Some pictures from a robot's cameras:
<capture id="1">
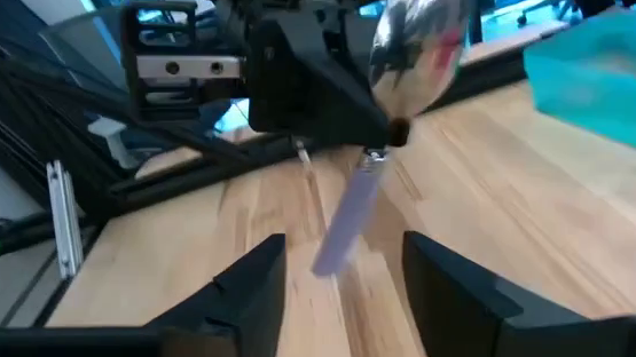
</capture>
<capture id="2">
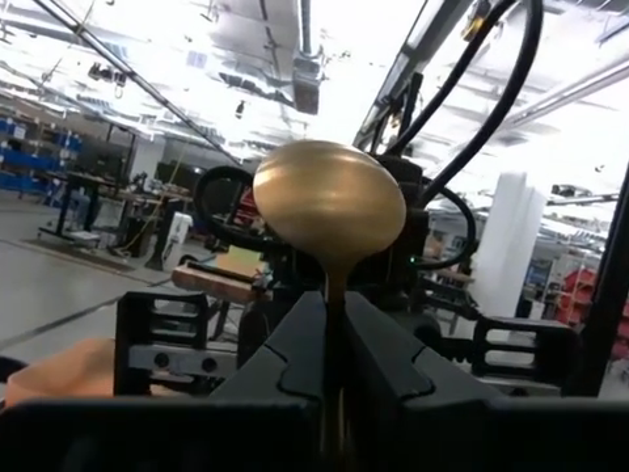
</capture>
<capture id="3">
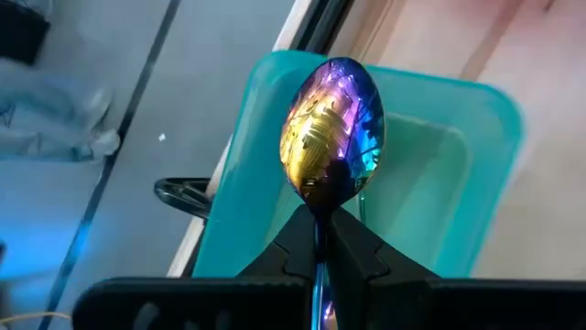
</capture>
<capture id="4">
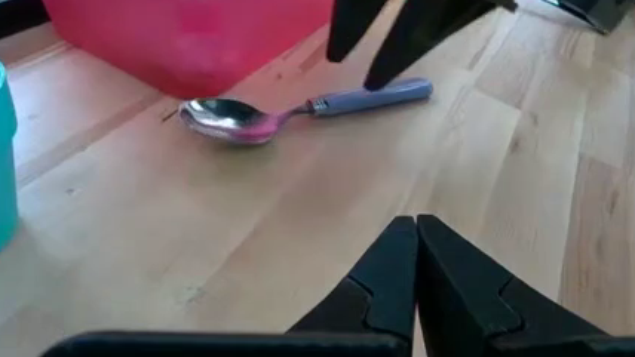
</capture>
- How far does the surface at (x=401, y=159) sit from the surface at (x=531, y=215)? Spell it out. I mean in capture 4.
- Eight centimetres.
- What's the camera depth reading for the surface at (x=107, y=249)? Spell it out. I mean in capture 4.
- Twenty centimetres.
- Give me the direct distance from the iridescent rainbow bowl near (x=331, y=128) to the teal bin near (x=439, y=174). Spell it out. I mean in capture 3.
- Twelve centimetres.
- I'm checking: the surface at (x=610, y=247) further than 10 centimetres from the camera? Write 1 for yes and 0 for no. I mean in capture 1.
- 1
